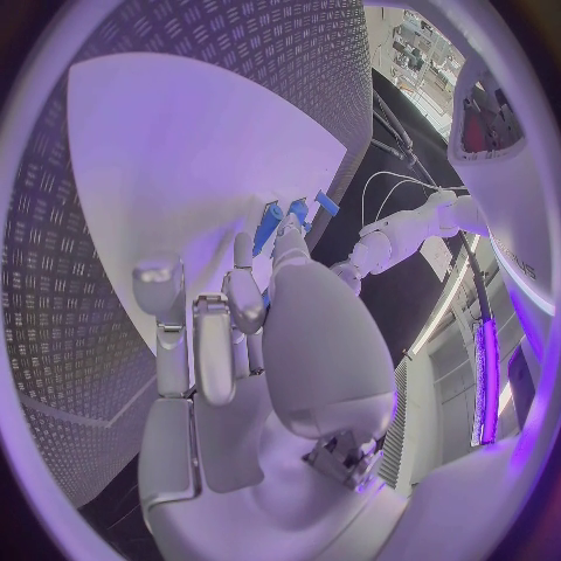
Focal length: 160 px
From the camera, how far is point x=402, y=302 in cm? Round it. -> 89 cm
Find the distance between point x=231, y=133 and the camera. (Unit: cm) Round it. -> 7 cm
Depth check: which is nearer the camera, point x=346, y=140 or point x=147, y=240? -> Point x=147, y=240
Determine the distance from the board located at x=177, y=153 to point x=334, y=191. (Unit: cm) Round it. -> 44 cm
Give the range difference of point x=214, y=262 relative to the board located at x=177, y=153. (Unit: cm) Round it. -> 7 cm
